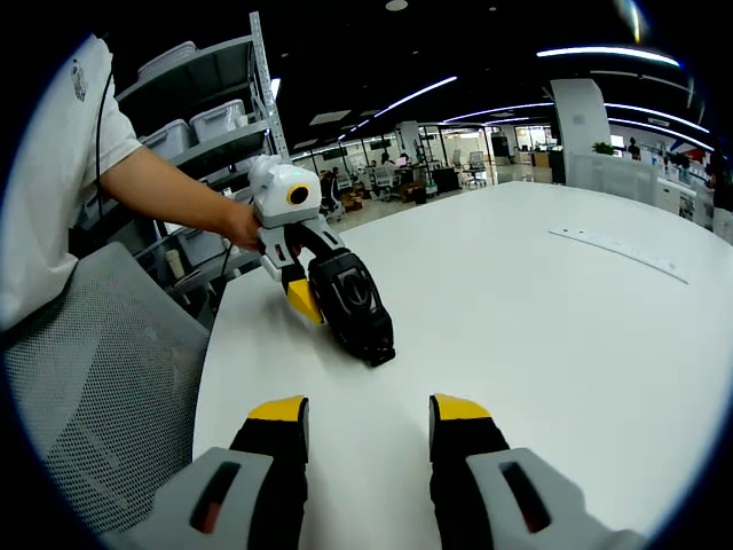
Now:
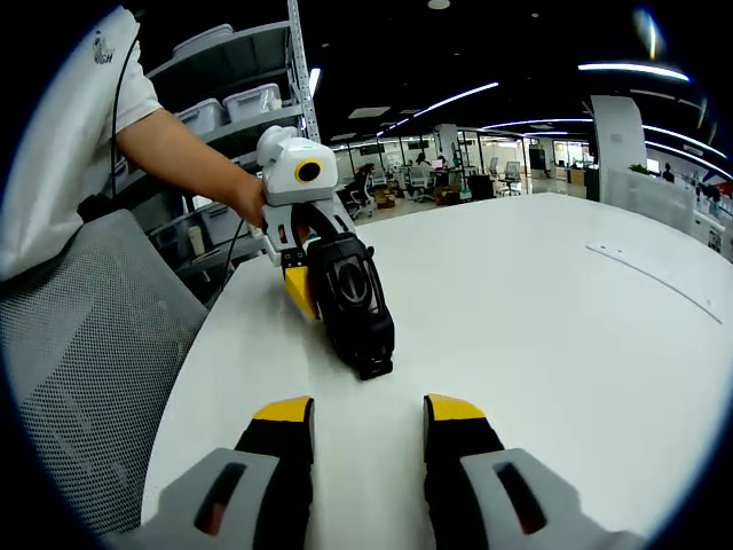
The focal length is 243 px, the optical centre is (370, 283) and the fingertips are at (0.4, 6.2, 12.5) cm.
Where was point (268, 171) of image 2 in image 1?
[261, 196]
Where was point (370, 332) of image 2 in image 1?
[373, 327]
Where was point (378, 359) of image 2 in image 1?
[383, 348]
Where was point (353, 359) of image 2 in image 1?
[362, 351]
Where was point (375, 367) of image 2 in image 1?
[380, 355]
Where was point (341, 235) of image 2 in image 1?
[337, 251]
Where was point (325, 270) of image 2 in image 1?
[331, 282]
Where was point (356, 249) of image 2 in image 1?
[354, 261]
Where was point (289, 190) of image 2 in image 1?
[282, 213]
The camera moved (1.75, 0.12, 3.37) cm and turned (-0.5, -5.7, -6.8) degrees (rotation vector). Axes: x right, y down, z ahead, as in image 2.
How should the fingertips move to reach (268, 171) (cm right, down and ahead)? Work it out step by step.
In image 1: (261, 196)
Lens distortion: significant, but it mostly cancels in the depth
Without the rotation = (261, 196) rotated by (0.5, 5.7, 6.8) degrees = (299, 186)
Disparity in x = 299 − 268 = 31 px
Pixels from centre = 299 − 370 = -71 px
Depth = (focal length × move right − pixels from centre × move ahead) ÷ disparity = (243 × 1.75 − (-71) × 3.37) ÷ 31 = (425.25 − (-239.27)) ÷ 31 = 664.52 ÷ 31 = 21.4 cm
Right of the camera ≈ -10.4 cm
Down from the camera ≈ -11.5 cm
Offset = (right, down, depth) − fingertips = (-10.4, -11.5, 21.4) − (0.4, 6.2, 12.5) = (-10.8, -17.7, 8.9) cm
Is that point where the fingertips would close? no
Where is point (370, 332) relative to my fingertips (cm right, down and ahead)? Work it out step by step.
In image 1: (373, 327)
Lens distortion: small
Without the rotation = (373, 327) rotated by (0.5, 5.7, 6.8) degrees = (392, 327)
Disparity in x = 392 − 370 = 22 px
Pixels from centre = 392 − 370 = 22 px
Depth = (focal length × move right − pixels from centre × move ahead) ÷ disparity = (243 × 1.75 − 22 × 3.37) ÷ 22 = (425.25 − 74.14) ÷ 22 = 351.11 ÷ 22 = 16.0 cm
Right of the camera = (x − centre x) × depth ÷ focal length = (370 − 370) × 16.0 ÷ 243 = 0.0 cm
Down from the camera = (y − centre y) × depth ÷ focal length = (332 − 283) × 16.0 ÷ 243 = 3.2 cm
Offset = (right, down, depth) − fingertips = (0.0, 3.2, 16.0) − (0.4, 6.2, 12.5) = (-0.4, -3.0, 3.5) cm
Is that point where the fingertips would close? no
